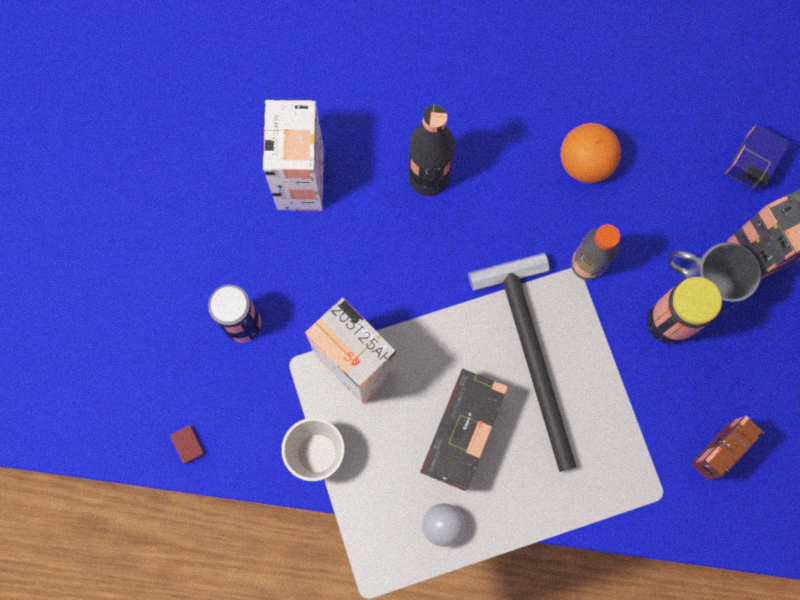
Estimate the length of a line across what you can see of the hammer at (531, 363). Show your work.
Real span ≈ 29.3 cm
Endpoints: (506, 262), (558, 469)
Span in the image = √((558 − 506)² + (469 − 262)²) = 213 px
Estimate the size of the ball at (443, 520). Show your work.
Real span ≈ 5.5 cm
Endpoints: (443, 503), (443, 546)
Span in the image = 546 − 503 = 43 px
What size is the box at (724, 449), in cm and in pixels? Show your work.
Real span ≈ 9.6 cm
Endpoints: (702, 474), (751, 421)
Span in the image = √((751 − 702)² + (474 − 421)²) = 72 px
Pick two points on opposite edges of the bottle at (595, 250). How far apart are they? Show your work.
Real span ≈ 4.6 cm
Endpoints: (582, 242), (611, 261)
Span in the image = √((611 − 582)² + (261 − 242)²) = 35 px
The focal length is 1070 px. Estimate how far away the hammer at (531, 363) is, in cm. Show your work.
Depth = focal length × real span ÷ span in the image = 1070 × 29.3 ÷ 213 = 147.2 cm
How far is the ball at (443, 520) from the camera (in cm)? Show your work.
Depth = focal length × real span ÷ span in the image = 1070 × 5.5 ÷ 43 = 136.9 cm
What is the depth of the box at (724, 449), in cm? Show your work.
Depth = focal length × real span ÷ span in the image = 1070 × 9.6 ÷ 72 = 142.7 cm
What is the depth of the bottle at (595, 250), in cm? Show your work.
Depth = focal length × real span ÷ span in the image = 1070 × 4.6 ÷ 35 = 140.6 cm
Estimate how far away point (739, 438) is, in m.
1.403
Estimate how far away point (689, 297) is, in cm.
136.5
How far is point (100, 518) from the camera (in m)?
2.033
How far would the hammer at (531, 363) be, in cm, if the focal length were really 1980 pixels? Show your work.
Depth = focal length × real span ÷ span in the image = 1980 × 29.3 ÷ 213 = 272.4 cm
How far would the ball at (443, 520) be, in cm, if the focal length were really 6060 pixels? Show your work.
Depth = focal length × real span ÷ span in the image = 6060 × 5.5 ÷ 43 = 775.1 cm
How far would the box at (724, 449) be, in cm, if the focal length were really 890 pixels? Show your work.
Depth = focal length × real span ÷ span in the image = 890 × 9.6 ÷ 72 = 118.7 cm
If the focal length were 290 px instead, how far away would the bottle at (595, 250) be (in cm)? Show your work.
Depth = focal length × real span ÷ span in the image = 290 × 4.6 ÷ 35 = 38.1 cm
